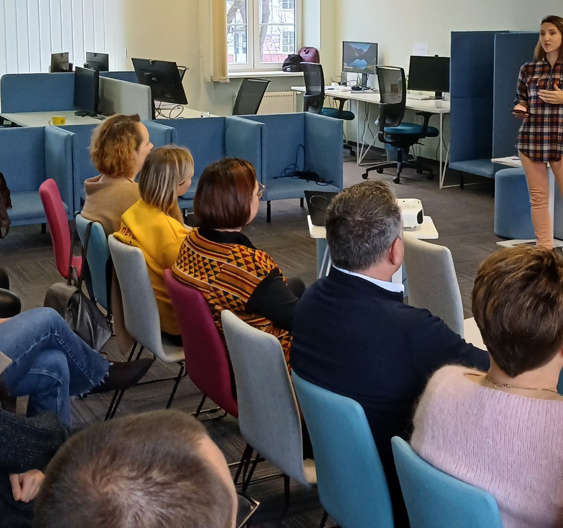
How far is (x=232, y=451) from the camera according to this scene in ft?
12.2

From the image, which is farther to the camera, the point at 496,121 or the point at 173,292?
the point at 496,121

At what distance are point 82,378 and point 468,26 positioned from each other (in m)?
7.34

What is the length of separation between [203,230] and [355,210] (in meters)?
0.81

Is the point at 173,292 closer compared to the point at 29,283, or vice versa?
the point at 173,292

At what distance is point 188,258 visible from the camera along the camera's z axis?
3220 mm

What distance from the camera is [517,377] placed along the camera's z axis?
1841 mm

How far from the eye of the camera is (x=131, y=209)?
3.82 meters

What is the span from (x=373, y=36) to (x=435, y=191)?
114 inches

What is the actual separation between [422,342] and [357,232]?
1.18 ft

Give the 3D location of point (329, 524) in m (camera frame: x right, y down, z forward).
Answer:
(0.15, 0.83, 3.24)

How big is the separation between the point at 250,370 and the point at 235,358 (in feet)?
0.30

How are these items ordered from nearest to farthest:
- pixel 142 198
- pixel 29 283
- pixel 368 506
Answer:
pixel 368 506, pixel 142 198, pixel 29 283

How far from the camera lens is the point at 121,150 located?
4525 mm

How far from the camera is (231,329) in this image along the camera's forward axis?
2563 mm

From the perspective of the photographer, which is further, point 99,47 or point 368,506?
point 99,47

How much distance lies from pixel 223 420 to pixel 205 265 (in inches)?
42.6

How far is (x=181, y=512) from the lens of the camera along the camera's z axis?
96 cm

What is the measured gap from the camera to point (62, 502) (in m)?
0.98

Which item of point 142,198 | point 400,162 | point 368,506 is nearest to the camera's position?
point 368,506

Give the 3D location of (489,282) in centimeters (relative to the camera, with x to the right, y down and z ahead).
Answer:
(40, 4, 193)

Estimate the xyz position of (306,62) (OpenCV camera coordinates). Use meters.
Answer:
(0.27, -2.11, 10.97)

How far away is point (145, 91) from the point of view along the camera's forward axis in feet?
25.9
